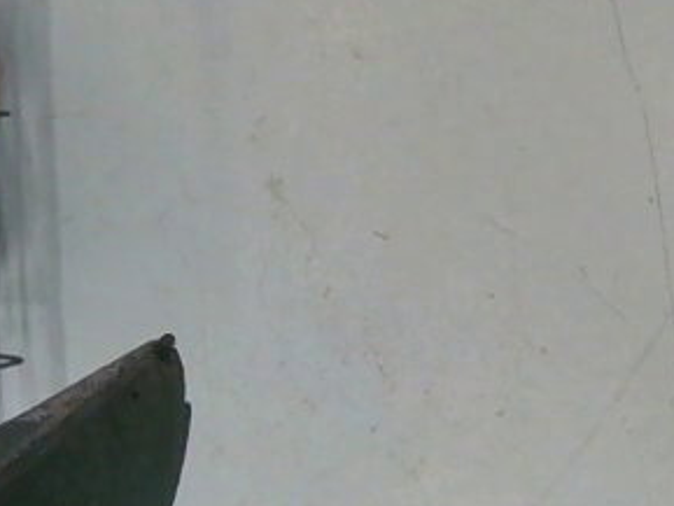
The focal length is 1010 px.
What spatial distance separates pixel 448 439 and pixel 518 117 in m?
0.137

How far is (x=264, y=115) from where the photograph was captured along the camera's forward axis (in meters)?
0.452

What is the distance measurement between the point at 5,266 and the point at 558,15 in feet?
1.035

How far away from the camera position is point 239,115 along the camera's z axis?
0.459 metres

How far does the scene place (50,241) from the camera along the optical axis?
1.722 feet

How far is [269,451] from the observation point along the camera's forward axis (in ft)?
1.539

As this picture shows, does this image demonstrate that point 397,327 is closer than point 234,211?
Yes

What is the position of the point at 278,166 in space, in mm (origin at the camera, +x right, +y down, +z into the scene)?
(-24, -38, 451)

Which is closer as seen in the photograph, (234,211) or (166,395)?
(166,395)

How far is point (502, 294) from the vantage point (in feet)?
1.321

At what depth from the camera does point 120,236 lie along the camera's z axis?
50.1cm

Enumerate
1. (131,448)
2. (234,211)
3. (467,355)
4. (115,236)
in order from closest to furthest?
1. (131,448)
2. (467,355)
3. (234,211)
4. (115,236)

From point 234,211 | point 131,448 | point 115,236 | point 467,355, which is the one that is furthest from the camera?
point 115,236

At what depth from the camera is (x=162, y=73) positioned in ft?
1.569

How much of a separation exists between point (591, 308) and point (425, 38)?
128 millimetres

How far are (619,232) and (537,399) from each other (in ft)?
0.251

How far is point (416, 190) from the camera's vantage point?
41.7 centimetres

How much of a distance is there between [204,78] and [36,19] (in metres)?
0.104

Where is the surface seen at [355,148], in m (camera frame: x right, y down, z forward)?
(0.009, -0.044, 0.430)

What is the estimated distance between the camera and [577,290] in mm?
386

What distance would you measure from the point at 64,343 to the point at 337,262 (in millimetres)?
166

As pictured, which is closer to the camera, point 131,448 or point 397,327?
point 131,448

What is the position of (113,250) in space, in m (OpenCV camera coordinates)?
(-0.105, -0.001, 0.505)
